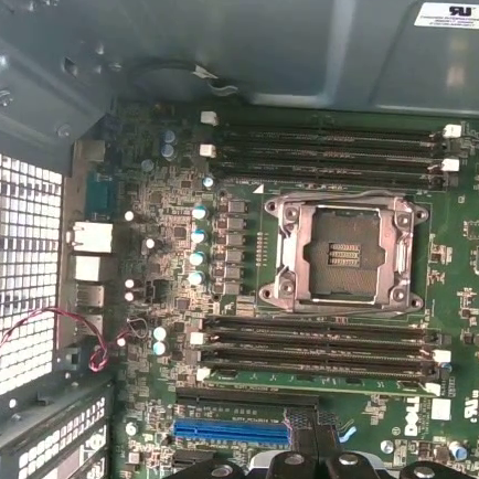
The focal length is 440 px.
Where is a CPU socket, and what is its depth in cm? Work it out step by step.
Position in the image: (344, 244)
Opposite edges: (344, 194), (344, 310)
Apparent size = 310 - 194 = 116 px
True size: about 7.3 cm
Distance = focal length * true size / apparent size = 440 * 7.3 / 116 = 27.7 cm
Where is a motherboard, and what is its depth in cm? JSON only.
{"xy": [320, 263], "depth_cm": 27.5}
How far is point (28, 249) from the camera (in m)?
0.218
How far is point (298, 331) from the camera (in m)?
0.276
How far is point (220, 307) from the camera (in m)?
0.280
